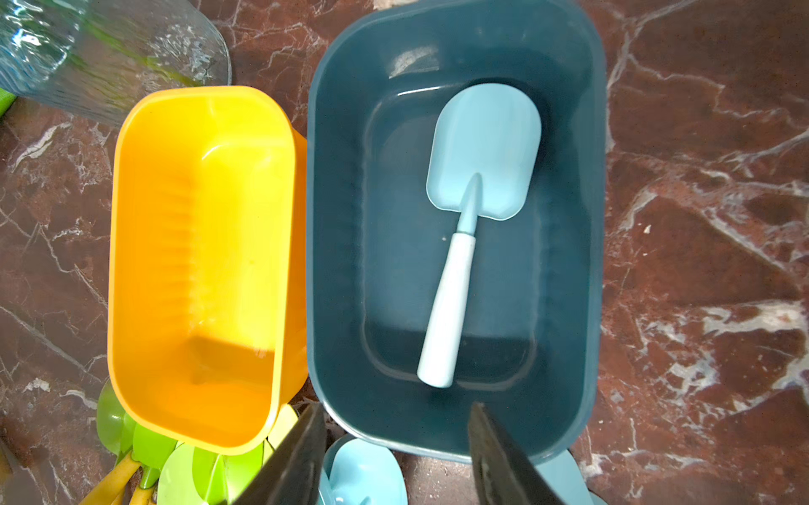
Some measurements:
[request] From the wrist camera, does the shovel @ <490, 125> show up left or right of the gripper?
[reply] Right
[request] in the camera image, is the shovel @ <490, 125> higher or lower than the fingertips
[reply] Higher
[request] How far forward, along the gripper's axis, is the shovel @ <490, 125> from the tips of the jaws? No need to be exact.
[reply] 0.16 m
